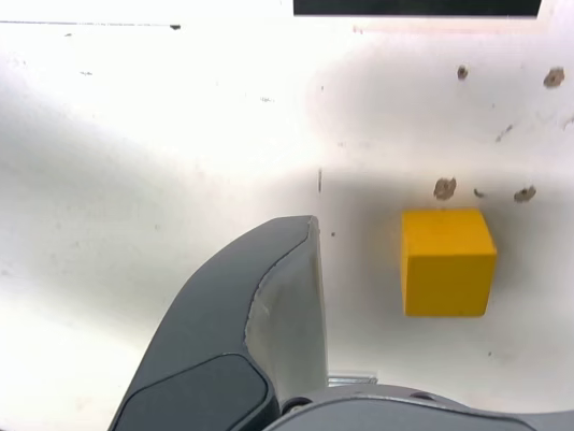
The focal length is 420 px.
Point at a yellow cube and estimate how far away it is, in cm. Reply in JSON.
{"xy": [448, 249], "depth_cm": 19.3}
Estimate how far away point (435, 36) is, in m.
0.172
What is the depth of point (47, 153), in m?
0.227
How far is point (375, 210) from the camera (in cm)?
22.5
